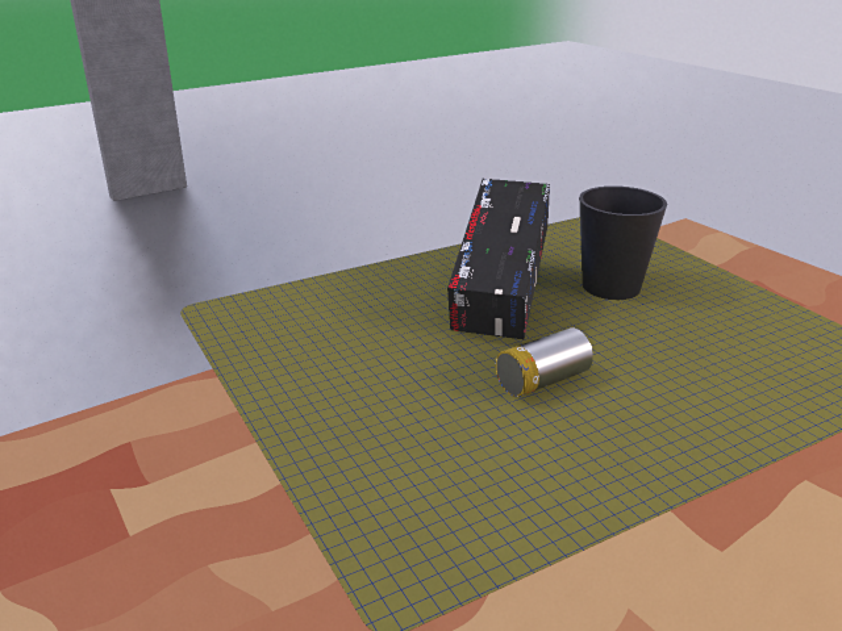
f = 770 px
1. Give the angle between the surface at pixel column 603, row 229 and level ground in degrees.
82
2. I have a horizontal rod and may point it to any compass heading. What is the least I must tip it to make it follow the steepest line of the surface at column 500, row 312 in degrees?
72
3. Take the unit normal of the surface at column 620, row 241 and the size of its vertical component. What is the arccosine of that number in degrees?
82
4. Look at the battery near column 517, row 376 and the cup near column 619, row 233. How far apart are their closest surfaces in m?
0.109
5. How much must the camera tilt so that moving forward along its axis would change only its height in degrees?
62
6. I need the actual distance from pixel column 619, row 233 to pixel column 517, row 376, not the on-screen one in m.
0.176
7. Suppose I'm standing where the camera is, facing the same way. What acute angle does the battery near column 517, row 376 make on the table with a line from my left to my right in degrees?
32
